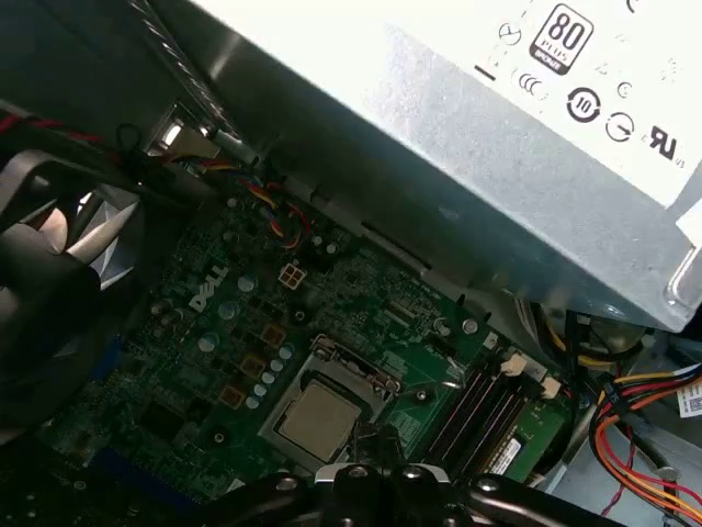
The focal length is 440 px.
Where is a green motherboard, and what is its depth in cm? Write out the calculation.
Position in the image: (217, 397)
Endpoints: (195, 501), (379, 247)
Size in the image = sqrt((379 - 195)^2 + (501 - 247)^2) = 314 px
True size: about 16.3 cm
Depth = focal length * true size / size in the image = 440 * 16.3 / 314 = 22.8 cm
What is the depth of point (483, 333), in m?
0.228
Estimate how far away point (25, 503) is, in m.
0.169
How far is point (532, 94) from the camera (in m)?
0.083
